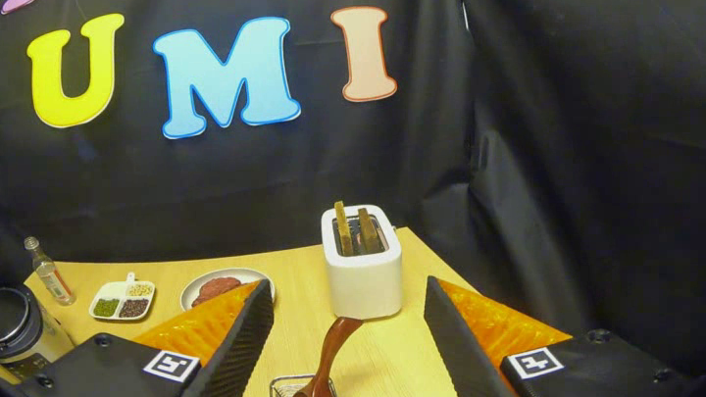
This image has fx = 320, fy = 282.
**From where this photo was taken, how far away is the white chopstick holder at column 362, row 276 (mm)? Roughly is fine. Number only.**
480

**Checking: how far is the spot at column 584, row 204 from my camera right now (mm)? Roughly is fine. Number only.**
643

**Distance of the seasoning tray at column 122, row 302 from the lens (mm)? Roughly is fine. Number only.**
521

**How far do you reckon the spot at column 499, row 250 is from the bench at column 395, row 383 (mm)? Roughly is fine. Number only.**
641

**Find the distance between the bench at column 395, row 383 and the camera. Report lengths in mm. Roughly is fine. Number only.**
383

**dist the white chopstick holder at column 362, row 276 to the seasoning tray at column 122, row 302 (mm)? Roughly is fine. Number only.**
537

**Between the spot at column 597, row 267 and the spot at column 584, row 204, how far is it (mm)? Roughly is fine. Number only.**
198

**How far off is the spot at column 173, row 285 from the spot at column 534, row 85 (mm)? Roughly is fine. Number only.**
1081

